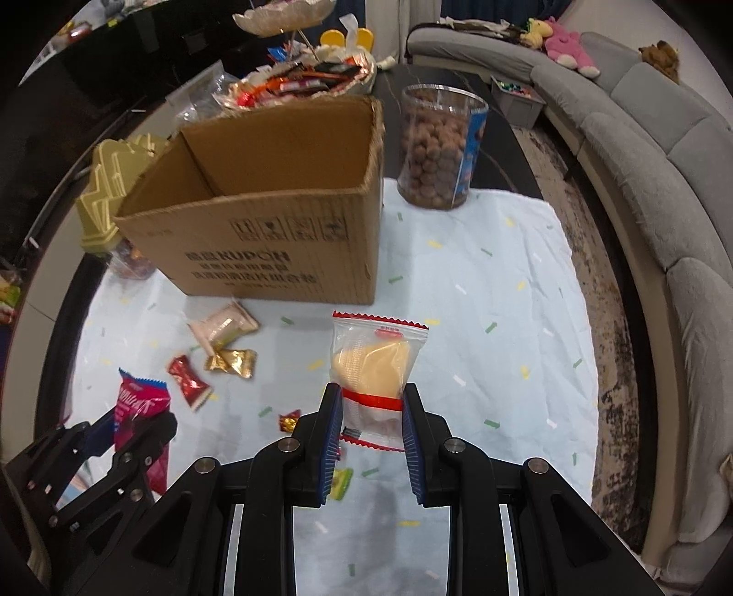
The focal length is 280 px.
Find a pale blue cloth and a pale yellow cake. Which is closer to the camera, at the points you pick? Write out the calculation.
Pale blue cloth: at (495, 284), depth ≈ 28.7 cm
Pale yellow cake: at (374, 361), depth ≈ 12.2 cm
Compare the depths: 12.2 < 28.7
Answer: pale yellow cake
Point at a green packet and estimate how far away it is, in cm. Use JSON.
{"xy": [341, 481], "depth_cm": 20.8}
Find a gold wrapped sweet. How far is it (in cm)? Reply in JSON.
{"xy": [231, 361], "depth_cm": 25.4}
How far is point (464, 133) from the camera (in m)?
0.239
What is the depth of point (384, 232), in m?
0.321
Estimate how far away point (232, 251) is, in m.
0.204
